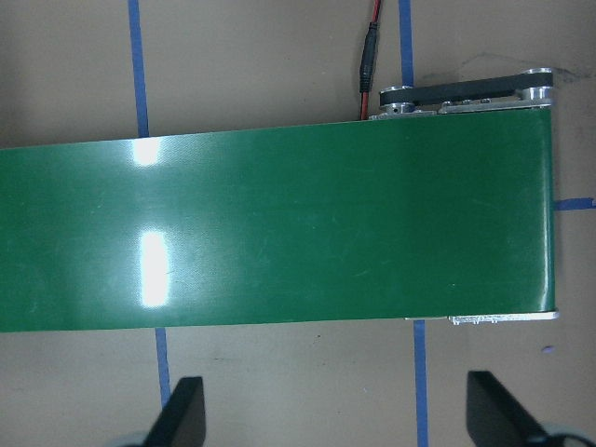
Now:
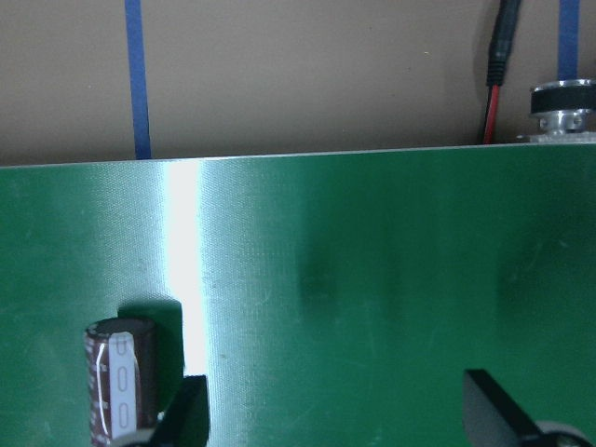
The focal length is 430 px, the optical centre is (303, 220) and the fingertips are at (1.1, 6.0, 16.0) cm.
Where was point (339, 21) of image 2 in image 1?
[268, 54]
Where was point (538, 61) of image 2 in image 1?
[390, 77]
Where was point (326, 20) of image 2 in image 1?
[260, 53]
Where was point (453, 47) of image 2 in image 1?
[339, 70]
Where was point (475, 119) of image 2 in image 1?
[355, 113]
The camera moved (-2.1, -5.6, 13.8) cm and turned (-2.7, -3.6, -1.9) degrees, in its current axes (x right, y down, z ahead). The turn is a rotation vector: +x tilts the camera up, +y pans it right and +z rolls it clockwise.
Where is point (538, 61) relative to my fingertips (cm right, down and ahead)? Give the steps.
Match in image 1: (390, 77)
Lens distortion: small
With the camera's turn undone = (390, 77) rotated by (2.7, 3.6, 1.9) degrees = (425, 55)
Disparity in x = 425 - 538 = -113 px
Pixels from centre = 425 - 303 = 122 px
Depth = (focal length × move right - pixels from centre × move ahead) / disparity = (430 × (-2.1) - 122 × 13.8) / (-113) = (-903 - 1683.6) / (-113) = -2586.6 / (-113) = 22.9 cm
Right of the camera = (x - centre x) × depth / focal length = (538 - 303) × 22.9 / 430 = 12.5 cm
Down from the camera = (y - centre y) × depth / focal length = (61 - 220) × 22.9 / 430 = -8.5 cm
From the fingertips = (right, down, depth) - fingertips = (12.5, -8.5, 22.9) - (1.1, 6.0, 16.0) = (11.4, -14.5, 6.9) cm
Would the fingertips close on that exact spot? no
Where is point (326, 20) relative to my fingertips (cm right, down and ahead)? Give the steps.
Match in image 1: (260, 53)
Lens distortion: small
With the camera's turn undone = (260, 53) rotated by (2.7, 3.6, 1.9) degrees = (293, 29)
Disparity in x = 293 - 326 = -33 px
Pixels from centre = 293 - 303 = -10 px
Depth = (focal length × move right - pixels from centre × move ahead) / disparity = (430 × (-2.1) - (-10) × 13.8) / (-33) = (-903 - (-138)) / (-33) = -765 / (-33) = 23.2 cm
Right of the camera = (x - centre x) × depth / focal length = (326 - 303) × 23.2 / 430 = 1.2 cm
Down from the camera = (y - centre y) × depth / focal length = (20 - 220) × 23.2 / 430 = -10.8 cm
From the fingertips = (right, down, depth) - fingertips = (1.2, -10.8, 23.2) - (1.1, 6.0, 16.0) = (0.1, -16.8, 7.2) cm
Would the fingertips close on that exact spot? no
